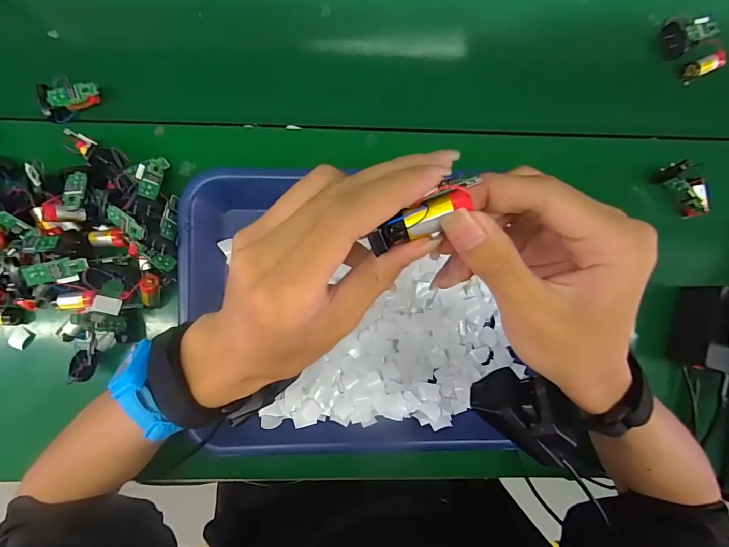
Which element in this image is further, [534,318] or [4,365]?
[4,365]

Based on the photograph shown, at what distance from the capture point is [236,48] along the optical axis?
1.330 ft

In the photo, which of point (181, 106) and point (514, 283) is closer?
point (514, 283)

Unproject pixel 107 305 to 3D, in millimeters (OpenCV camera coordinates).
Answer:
(-227, 29, 338)

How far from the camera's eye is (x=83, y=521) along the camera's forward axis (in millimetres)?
258

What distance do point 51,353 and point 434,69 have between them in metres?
0.525

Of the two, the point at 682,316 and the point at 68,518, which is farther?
the point at 682,316

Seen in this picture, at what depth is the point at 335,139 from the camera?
391 millimetres

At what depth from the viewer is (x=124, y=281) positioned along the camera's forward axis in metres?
0.350

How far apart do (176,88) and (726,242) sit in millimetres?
583

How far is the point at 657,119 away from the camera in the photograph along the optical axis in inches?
18.04

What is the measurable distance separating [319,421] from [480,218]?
269 mm

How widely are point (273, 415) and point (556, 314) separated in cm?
27.8

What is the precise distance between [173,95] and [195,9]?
0.083 meters

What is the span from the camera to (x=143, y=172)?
34.0 centimetres

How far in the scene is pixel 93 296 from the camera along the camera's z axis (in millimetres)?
331

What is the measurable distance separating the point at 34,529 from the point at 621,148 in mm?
611

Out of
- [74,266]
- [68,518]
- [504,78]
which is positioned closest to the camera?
[68,518]

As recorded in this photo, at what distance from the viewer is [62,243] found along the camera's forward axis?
0.324 meters

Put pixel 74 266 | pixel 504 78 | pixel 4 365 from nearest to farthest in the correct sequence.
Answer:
1. pixel 74 266
2. pixel 4 365
3. pixel 504 78

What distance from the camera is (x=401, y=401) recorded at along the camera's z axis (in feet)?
1.186

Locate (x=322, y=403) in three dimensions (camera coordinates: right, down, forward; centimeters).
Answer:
(-4.0, 12.3, 35.7)

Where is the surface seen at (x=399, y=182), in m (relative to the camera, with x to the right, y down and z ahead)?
(0.013, -0.034, 0.150)
